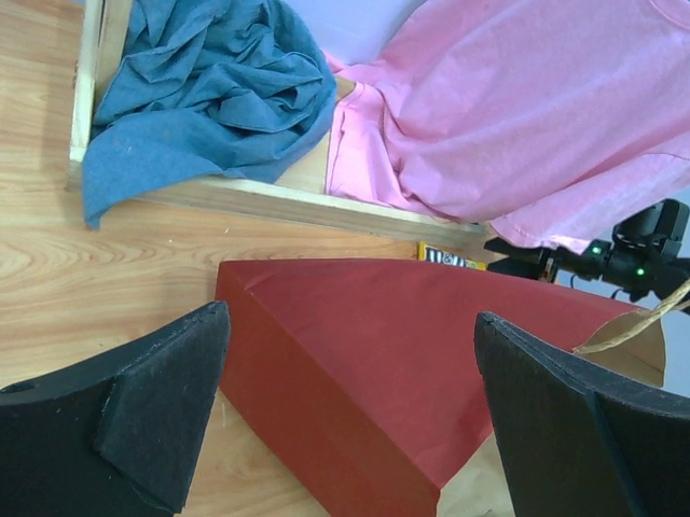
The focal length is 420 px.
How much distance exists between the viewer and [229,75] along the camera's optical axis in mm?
461

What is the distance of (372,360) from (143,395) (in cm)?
18.3

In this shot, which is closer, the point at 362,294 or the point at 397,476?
the point at 397,476

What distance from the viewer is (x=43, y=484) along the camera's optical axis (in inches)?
2.53

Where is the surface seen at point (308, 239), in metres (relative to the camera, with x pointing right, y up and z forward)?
(-0.055, 0.029, 0.540)

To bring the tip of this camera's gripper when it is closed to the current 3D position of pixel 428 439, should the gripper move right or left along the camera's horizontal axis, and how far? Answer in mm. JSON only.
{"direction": "right", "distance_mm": 39}

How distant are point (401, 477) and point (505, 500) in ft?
0.840

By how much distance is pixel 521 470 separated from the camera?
105mm

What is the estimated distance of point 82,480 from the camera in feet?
0.233

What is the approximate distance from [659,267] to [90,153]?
63.2 centimetres

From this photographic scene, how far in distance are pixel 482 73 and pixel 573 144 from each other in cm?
17.0

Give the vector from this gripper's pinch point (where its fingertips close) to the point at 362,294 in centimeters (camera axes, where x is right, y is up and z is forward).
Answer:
(0.9, -0.6, 17.2)

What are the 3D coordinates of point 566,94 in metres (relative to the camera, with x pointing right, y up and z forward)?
(0.246, 0.193, 0.478)

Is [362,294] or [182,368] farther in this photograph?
[362,294]

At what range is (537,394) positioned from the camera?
0.316ft

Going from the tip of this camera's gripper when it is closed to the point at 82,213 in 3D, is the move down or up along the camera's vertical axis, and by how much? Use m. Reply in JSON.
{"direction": "up", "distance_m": 0.065}

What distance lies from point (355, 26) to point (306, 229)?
0.327 metres

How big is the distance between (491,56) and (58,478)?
24.76 inches

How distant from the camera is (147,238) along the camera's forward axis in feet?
1.393

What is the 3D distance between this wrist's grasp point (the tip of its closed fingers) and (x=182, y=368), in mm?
60

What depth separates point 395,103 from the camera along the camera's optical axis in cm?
66.1

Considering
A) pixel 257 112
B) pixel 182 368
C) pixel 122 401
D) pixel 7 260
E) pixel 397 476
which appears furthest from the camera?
pixel 257 112

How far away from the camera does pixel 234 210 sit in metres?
0.485

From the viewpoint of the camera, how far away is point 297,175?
56.6cm

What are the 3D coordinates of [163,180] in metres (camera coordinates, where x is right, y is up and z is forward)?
(-0.174, 0.076, 0.386)

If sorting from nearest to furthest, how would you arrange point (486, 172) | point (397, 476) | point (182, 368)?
1. point (182, 368)
2. point (397, 476)
3. point (486, 172)

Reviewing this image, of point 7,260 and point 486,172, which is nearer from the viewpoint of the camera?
point 7,260
